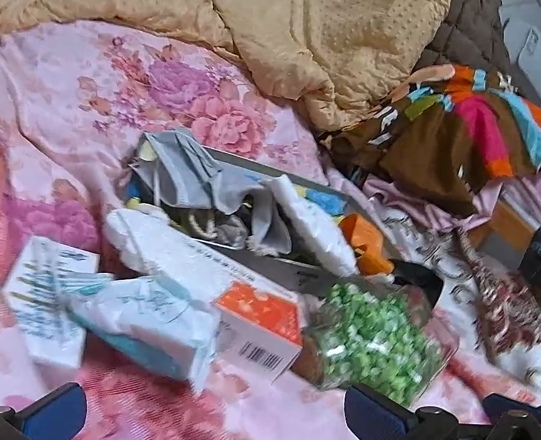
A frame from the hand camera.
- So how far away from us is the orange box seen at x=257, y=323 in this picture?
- Roughly 27.6 centimeters from the viewpoint.
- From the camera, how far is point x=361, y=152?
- Approximately 76.8 centimeters.
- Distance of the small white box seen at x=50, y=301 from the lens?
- 19.5 centimeters, roughly.
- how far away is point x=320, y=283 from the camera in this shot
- Around 39.2 centimeters.
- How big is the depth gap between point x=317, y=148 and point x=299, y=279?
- Estimated 46.7 centimeters.
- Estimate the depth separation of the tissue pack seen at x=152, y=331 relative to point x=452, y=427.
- Just about 11.2 centimeters.
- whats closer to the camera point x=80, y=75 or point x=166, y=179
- Closer: point x=166, y=179
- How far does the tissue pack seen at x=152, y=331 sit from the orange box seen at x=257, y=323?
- About 10.0 centimeters apart.
